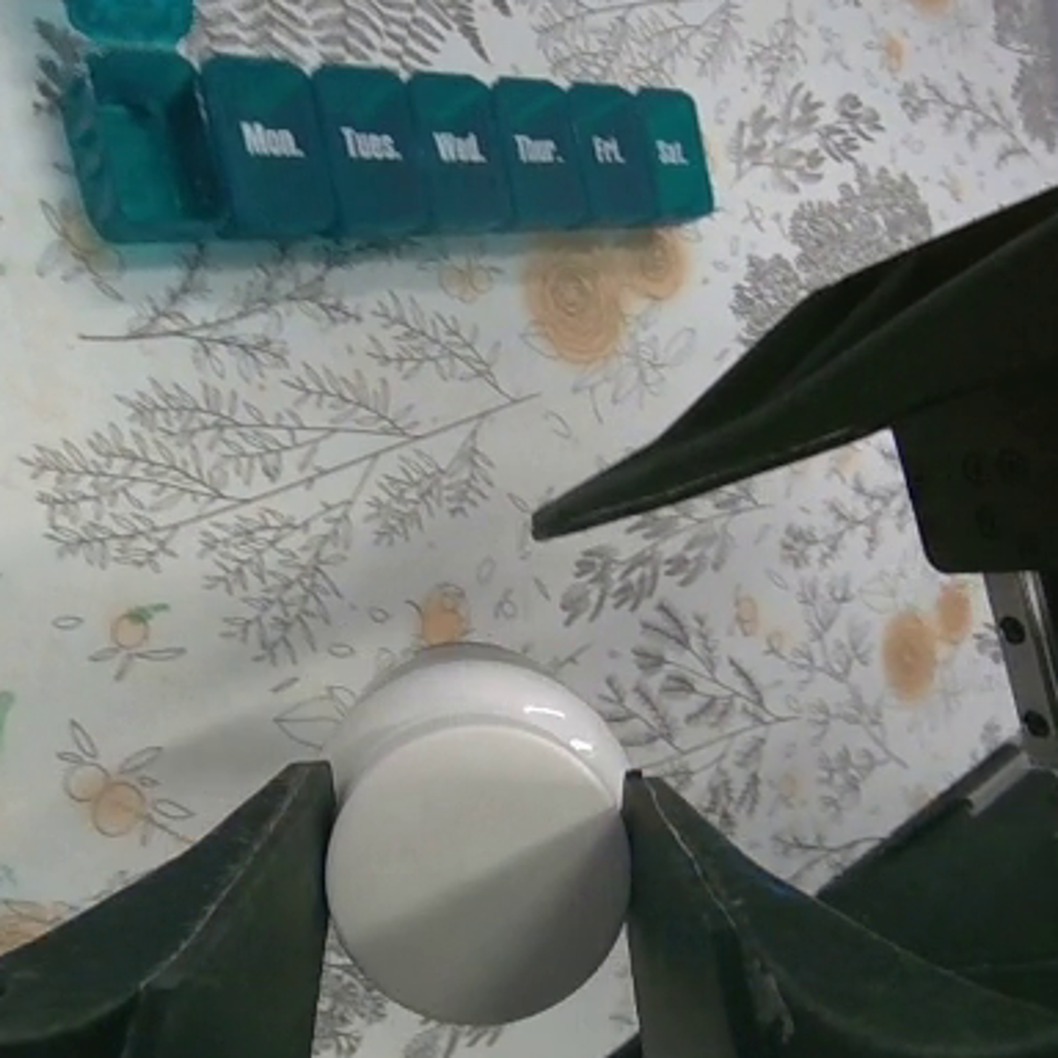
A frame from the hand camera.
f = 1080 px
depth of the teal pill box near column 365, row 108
The depth of the teal pill box near column 365, row 108 is 270 millimetres.

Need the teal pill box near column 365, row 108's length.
The true length of the teal pill box near column 365, row 108, not its pixel size, is 42 millimetres.

